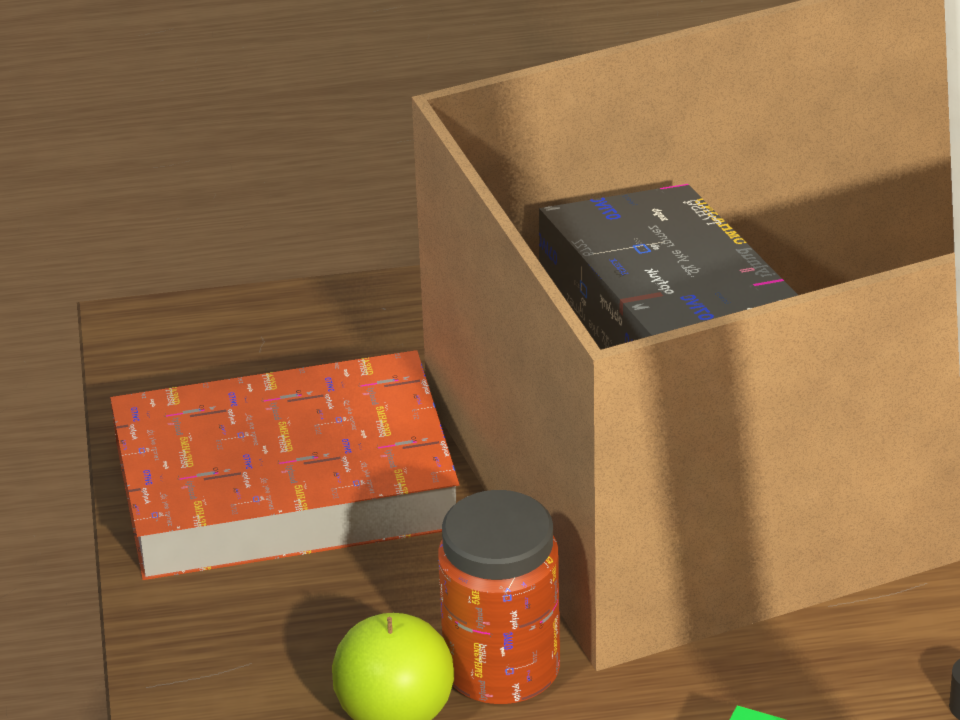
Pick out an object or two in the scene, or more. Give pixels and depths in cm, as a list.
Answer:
- book [283,464]: 189.4 cm

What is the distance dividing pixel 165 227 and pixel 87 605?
1.751ft

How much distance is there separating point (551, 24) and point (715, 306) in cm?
167.0

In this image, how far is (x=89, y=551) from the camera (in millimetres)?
2810

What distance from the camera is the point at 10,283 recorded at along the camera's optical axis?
310.9 cm

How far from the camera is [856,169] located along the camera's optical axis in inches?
79.06

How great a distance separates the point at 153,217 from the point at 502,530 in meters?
1.51

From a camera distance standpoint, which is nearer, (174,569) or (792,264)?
(174,569)

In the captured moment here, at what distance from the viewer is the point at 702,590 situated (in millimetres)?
1797

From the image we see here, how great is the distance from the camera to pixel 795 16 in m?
1.92

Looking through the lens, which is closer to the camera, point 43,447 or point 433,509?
point 433,509

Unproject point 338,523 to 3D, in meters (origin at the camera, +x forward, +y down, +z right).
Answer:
(1.877, 0.094, -0.081)

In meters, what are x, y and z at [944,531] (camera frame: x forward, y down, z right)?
(1.845, 0.097, 0.262)

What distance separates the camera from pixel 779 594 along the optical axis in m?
1.82

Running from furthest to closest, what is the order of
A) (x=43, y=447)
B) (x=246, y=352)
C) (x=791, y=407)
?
(x=43, y=447) > (x=246, y=352) > (x=791, y=407)

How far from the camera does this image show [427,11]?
345.8 cm

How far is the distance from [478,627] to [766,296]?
24.6cm

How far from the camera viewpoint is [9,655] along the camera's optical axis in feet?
8.90
